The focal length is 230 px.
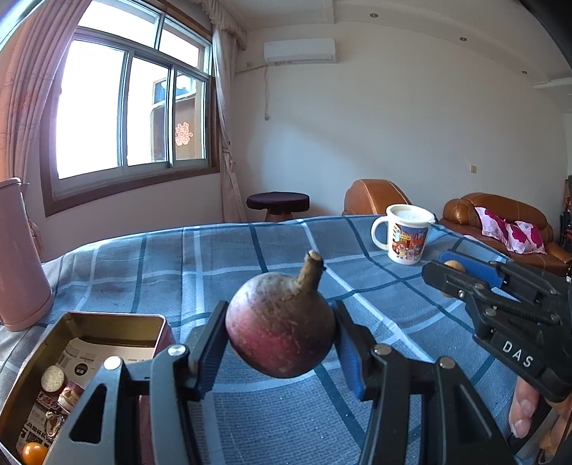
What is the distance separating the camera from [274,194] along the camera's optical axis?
7.572ft

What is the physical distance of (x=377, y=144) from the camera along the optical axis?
2.18 meters

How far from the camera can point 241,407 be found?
14.0 centimetres

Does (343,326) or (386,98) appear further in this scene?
(386,98)

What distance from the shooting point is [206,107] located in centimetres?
196.5

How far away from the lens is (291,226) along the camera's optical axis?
441mm

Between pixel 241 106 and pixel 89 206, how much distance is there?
6.647 ft

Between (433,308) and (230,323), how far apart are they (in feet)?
0.97

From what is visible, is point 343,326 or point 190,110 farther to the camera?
point 190,110

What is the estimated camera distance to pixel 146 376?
5.8cm

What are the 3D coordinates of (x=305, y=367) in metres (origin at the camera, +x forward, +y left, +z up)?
(0.081, -0.008, -0.054)

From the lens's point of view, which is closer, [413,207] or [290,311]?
[290,311]

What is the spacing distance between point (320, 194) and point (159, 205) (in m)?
1.64

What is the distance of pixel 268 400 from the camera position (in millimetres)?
150

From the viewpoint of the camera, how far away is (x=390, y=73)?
1.89 meters

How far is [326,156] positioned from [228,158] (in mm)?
1032

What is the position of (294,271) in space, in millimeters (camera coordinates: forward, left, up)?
(363, -13, -62)

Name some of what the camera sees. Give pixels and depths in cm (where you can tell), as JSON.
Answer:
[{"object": "open rectangular metal tin", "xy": [157, 328]}, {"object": "blue plaid tablecloth", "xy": [219, 261], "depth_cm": 35.7}, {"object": "smooth pink kettle", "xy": [13, 253]}, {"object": "white cartoon-printed mug", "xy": [408, 238], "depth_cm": 37.5}]
